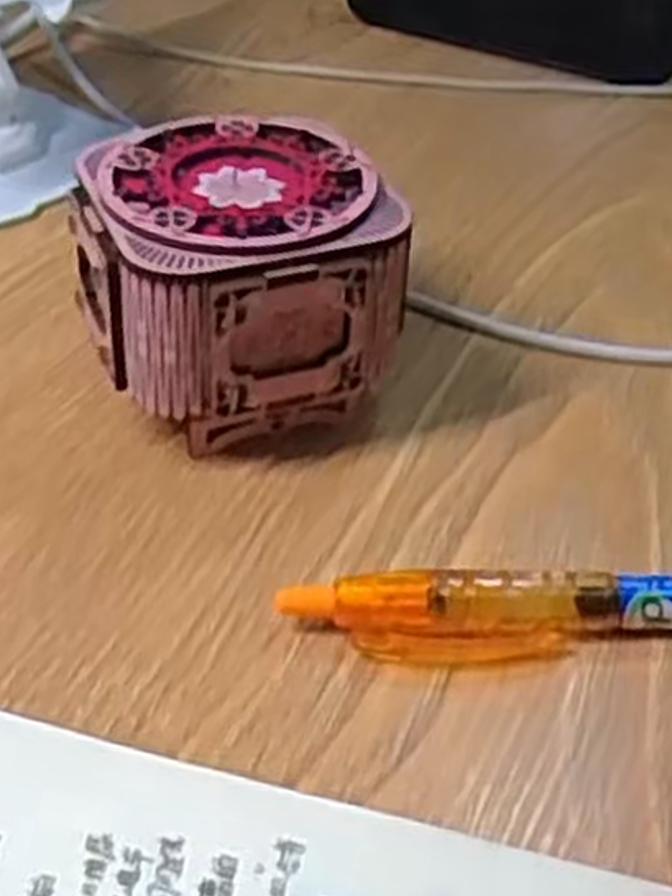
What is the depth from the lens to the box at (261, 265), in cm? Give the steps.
Opposite edges: (77, 284), (406, 284)
Actual size across the view ≈ 7.9 cm
Apparent size = 406 − 77 = 329 px
Focal length ≈ 1230 px
Distance from the camera = focal length × actual size / apparent size = 1230 × 7.9 / 329 = 29.5 cm
